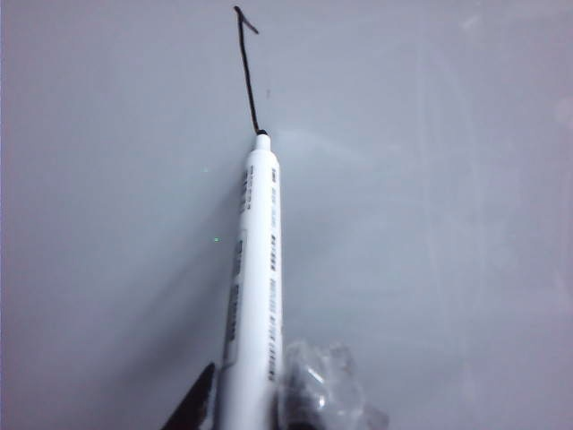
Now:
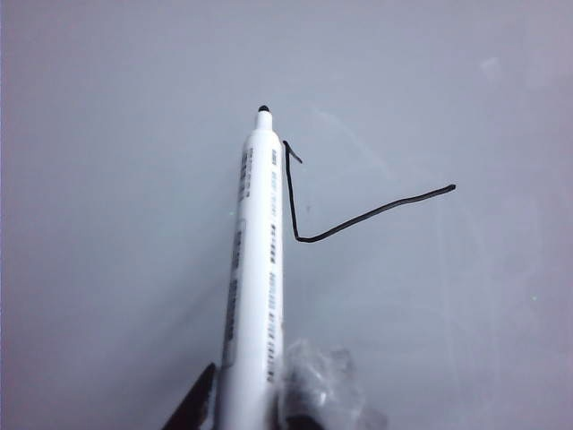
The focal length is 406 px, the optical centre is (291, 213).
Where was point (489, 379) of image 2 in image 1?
[476, 274]
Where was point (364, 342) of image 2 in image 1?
[339, 247]
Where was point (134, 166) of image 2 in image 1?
[58, 56]
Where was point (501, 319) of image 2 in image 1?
[490, 204]
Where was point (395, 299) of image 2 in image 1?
[371, 193]
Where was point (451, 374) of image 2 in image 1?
[435, 272]
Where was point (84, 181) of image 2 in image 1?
[2, 83]
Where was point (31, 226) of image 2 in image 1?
out of view
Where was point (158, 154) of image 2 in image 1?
[84, 38]
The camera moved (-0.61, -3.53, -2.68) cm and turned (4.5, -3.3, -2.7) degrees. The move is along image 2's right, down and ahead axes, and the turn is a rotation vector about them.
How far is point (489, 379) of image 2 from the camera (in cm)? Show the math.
In image 1: (476, 274)
Lens distortion: small
Without the rotation = (476, 274) rotated by (-4.5, 3.3, 2.7) degrees = (504, 319)
Parallax in y = 319 - 379 = -60 px
Pixels from centre = 319 - 213 = 106 px
Depth = (focal length × move down - pixels from centre × move ahead) / parallax = (406 × (-3.53) - 106 × (-2.68)) / (-60) = (-1433.18 - (-284.08)) / (-60) = -1149.1 / (-60) = 19.2 cm
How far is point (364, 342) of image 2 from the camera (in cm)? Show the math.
In image 1: (339, 247)
Lens distortion: small
Without the rotation = (339, 247) rotated by (-4.5, 3.3, 2.7) degrees = (361, 283)
Parallax in y = 283 - 342 = -59 px
Pixels from centre = 283 - 213 = 70 px
Depth = (focal length × move down - pixels from centre × move ahead) / parallax = (406 × (-3.53) - 70 × (-2.68)) / (-59) = (-1433.18 - (-187.6)) / (-59) = -1245.58 / (-59) = 21.1 cm
